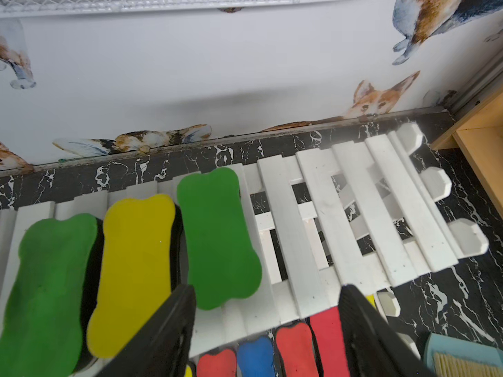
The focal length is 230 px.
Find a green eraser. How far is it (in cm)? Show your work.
Pixel: (224, 260)
Edges: (198, 174), (231, 297)
Span in pixels = √((231 - 198)² + (297 - 174)²) = 127 px
Actual span ≈ 6.8 cm
Distance = focal length · actual span / span in pixels = 230 · 6.8 / 127 = 12.3 cm
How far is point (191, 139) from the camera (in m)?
0.516
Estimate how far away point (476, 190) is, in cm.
50.1
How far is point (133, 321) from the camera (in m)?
0.108
